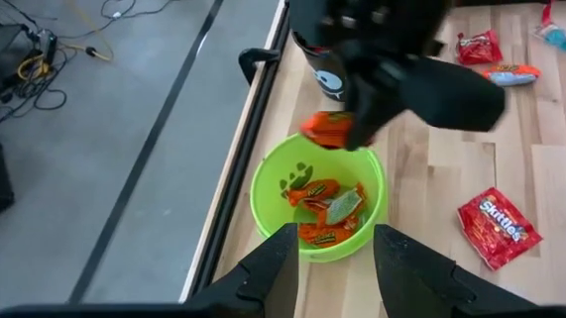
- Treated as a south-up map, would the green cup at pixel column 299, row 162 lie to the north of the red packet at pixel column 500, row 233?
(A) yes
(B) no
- (B)
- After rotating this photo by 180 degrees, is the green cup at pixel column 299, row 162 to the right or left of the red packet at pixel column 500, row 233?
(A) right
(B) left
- (A)
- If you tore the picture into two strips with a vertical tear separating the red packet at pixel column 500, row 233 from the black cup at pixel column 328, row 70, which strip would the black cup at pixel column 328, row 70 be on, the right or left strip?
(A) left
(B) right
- (A)
